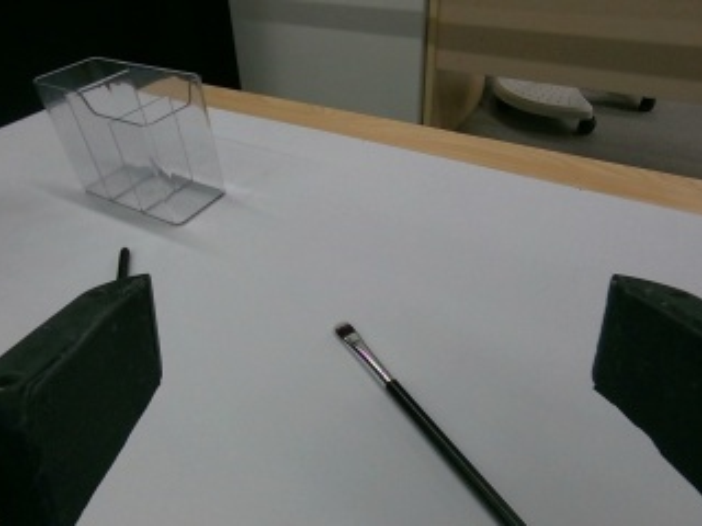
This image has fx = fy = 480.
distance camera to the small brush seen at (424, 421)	9.2 in
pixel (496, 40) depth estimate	53.2 in
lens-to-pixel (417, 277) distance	12.5 in
